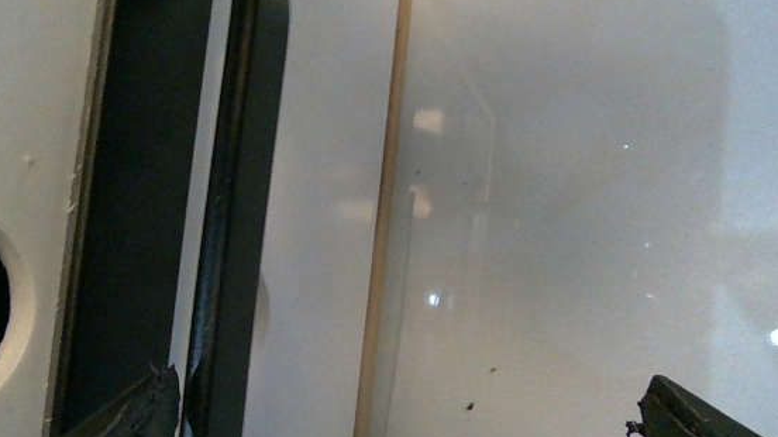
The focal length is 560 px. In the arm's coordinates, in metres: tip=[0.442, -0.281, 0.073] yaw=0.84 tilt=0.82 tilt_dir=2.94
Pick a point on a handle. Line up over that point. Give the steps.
Handle: pixel (236, 206)
Going straight down, the gripper lands at: (548, 374)
Error right in the picture ≈ -0.029 m
Error up in the picture ≈ 0.033 m
Picture right, in the arm's axes = (cos(yaw), sin(yaw)) = (cos(0.84), sin(0.84)) = (0.667, 0.745)
Picture up, in the arm's axes = (-sin(yaw), cos(yaw)) = (-0.745, 0.667)
Move = error right × picture right + error up × picture up = -0.029 × (0.667, 0.745) + 0.033 × (-0.745, 0.667) = (-0.044, 0.000) m
New position = tip + move = (0.442, -0.281) + (-0.044, 0.000) = (0.398, -0.281) m
Distance to move = √((-0.044)² + 0.000²) = 0.044 m
Already lined up (within 0.02 m)? 0.044 ≥ 0.02, so no
